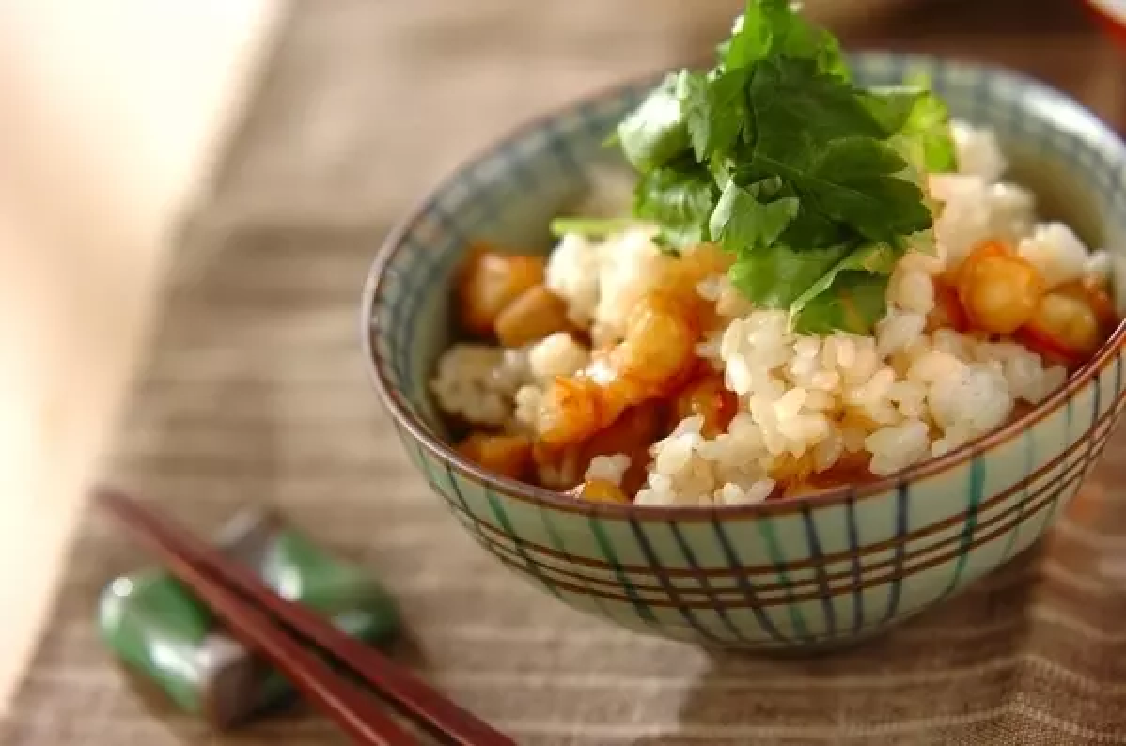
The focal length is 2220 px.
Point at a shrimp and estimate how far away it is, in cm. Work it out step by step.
Location: (625, 371)
Endpoints: (542, 440), (700, 303)
Size in the image = √((700 - 542)² + (440 - 303)²) = 209 px
Actual size ≈ 3.0 cm
Distance from the camera = focal length · actual size / size in the image = 2220 · 3.0 / 209 = 31.9 cm
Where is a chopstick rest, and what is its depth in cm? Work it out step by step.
Location: (203, 641)
Endpoints: (113, 652), (373, 581)
Size in the image = √((373 - 113)² + (652 - 581)²) = 270 px
Actual size ≈ 4.5 cm
Distance from the camera = focal length · actual size / size in the image = 2220 · 4.5 / 270 = 37.0 cm
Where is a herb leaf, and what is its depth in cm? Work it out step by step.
Location: (782, 273)
Endpoints: (734, 284), (846, 254)
Size in the image = √((846 - 734)² + (284 - 254)²) = 116 px
Actual size ≈ 1.7 cm
Distance from the camera = focal length · actual size / size in the image = 2220 · 1.7 / 116 = 32.5 cm
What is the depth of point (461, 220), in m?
0.371
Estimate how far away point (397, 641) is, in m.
0.369
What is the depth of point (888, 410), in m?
0.308
